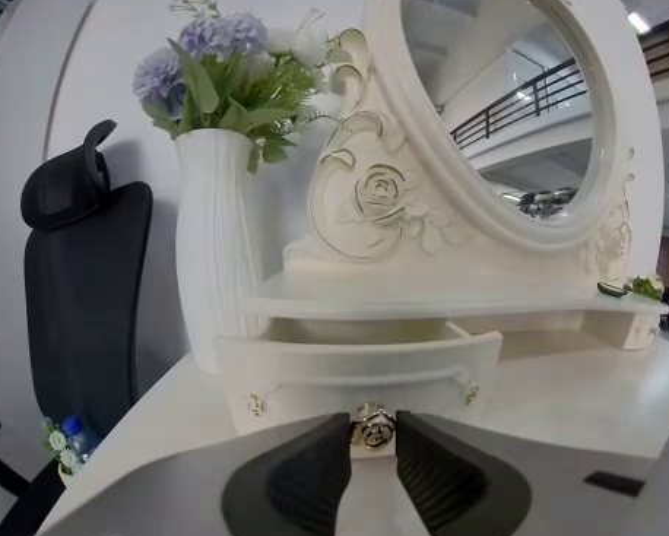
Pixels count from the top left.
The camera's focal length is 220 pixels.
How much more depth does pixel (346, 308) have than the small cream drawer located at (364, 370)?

Something like 4.5 cm.

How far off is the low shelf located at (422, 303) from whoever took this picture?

14.9 cm from the camera.

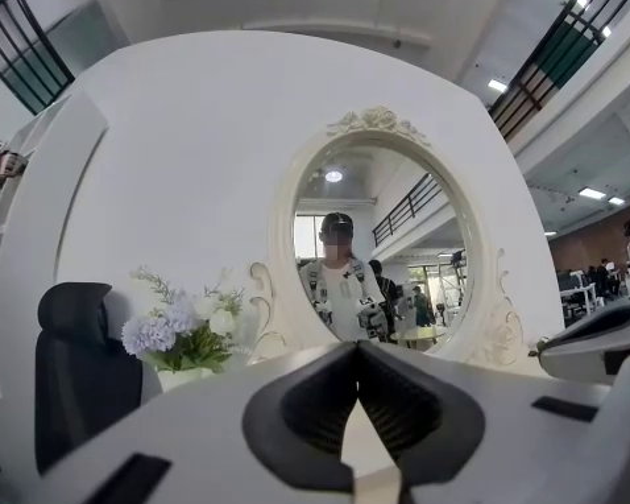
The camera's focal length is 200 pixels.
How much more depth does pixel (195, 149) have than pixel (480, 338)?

Something like 14.2 cm.

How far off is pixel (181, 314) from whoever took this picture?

24.4 cm from the camera.

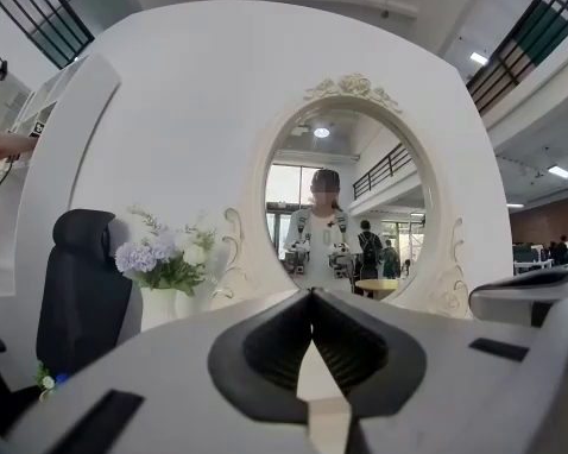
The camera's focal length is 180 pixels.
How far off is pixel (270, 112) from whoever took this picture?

42.5 cm from the camera.

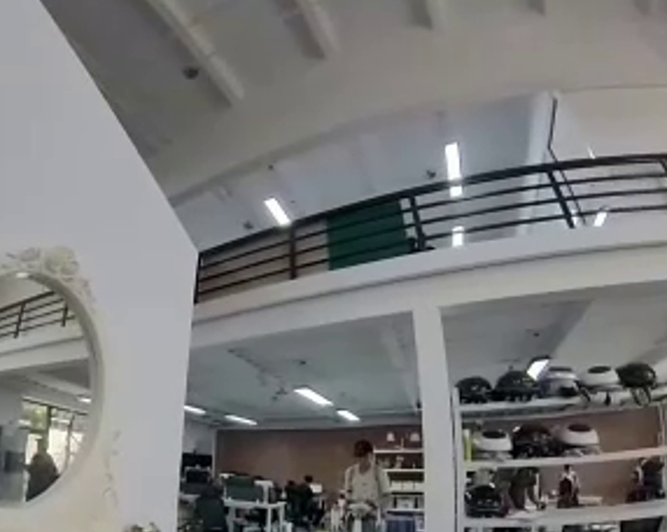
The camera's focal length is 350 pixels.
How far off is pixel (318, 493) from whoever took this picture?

555.6 cm from the camera.

